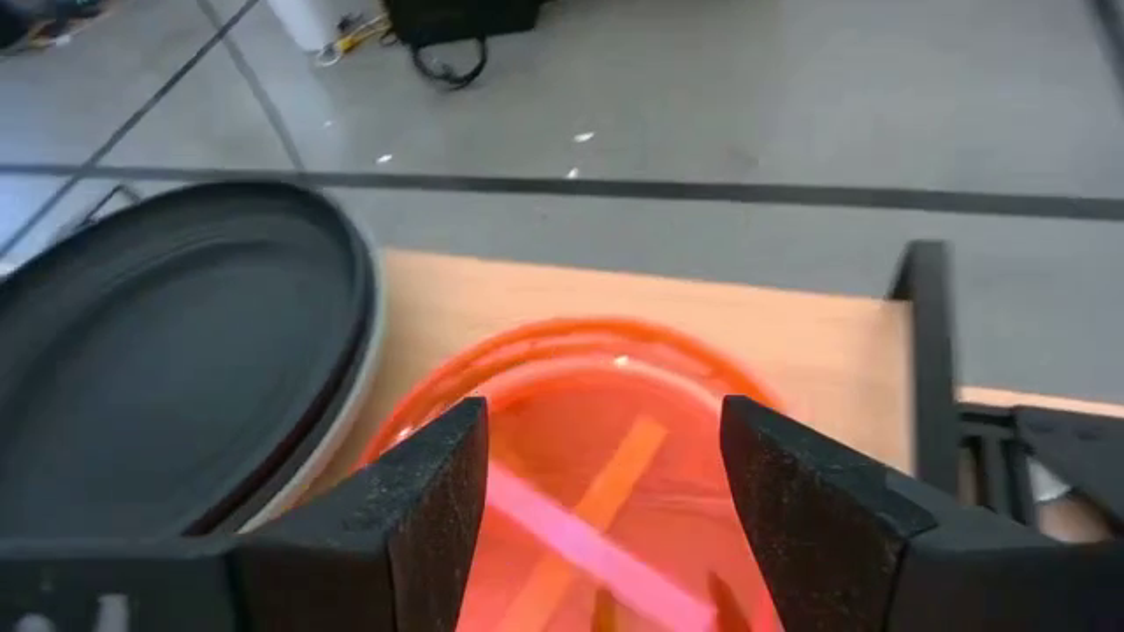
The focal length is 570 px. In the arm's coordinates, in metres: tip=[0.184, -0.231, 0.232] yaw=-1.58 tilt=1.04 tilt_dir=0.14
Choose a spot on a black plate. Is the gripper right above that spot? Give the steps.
Black plate: pixel (185, 316)
Where the gripper would land: (658, 543)
Offset right in the image ~ -0.209 m
Offset up in the image ~ 0.112 m
Image right, in the arm's axes = (cos(yaw), sin(yaw)) = (cos(-1.58), sin(-1.58)) = (-0.009, -1.000)
Image up, in the arm's axes = (-sin(yaw), cos(yaw)) = (1.000, -0.009)
Move = offset right * image right + offset up * image up = -0.209 * (-0.009, -1.000) + 0.112 * (1.000, -0.009) = (0.114, 0.208) m
Goal = tip + move = (0.184, -0.231) + (0.114, 0.208) = (0.298, -0.023) m
Length of the move = sqrt(0.114**2 + 0.208**2) = 0.237 m
Lined up (within 0.02 m)? 0.237 >= 0.02, so no
